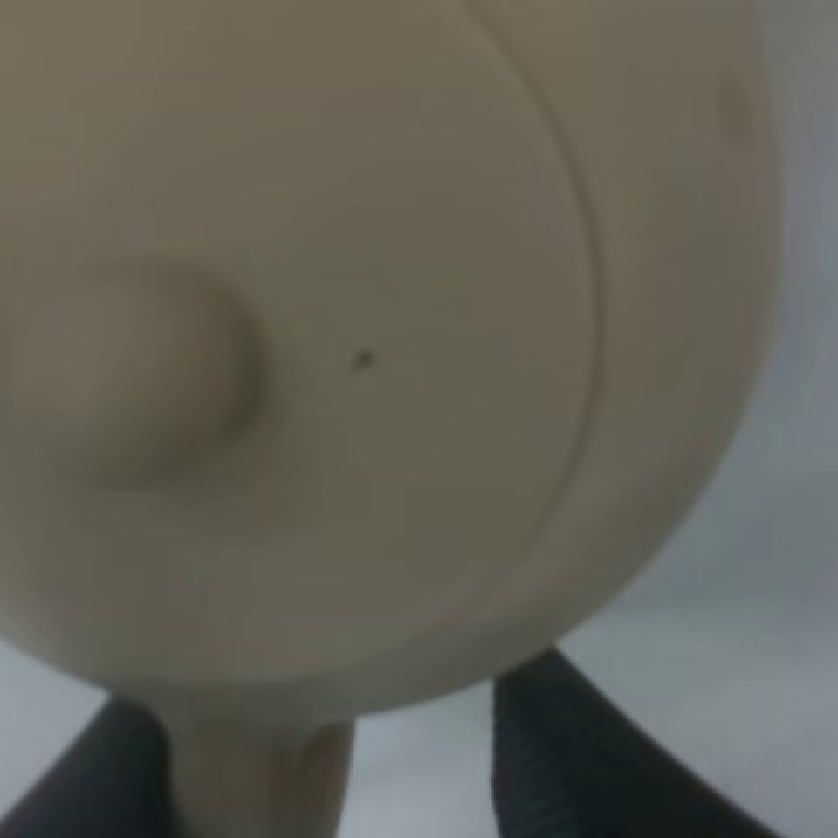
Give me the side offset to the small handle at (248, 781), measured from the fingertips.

0.7cm to the left.

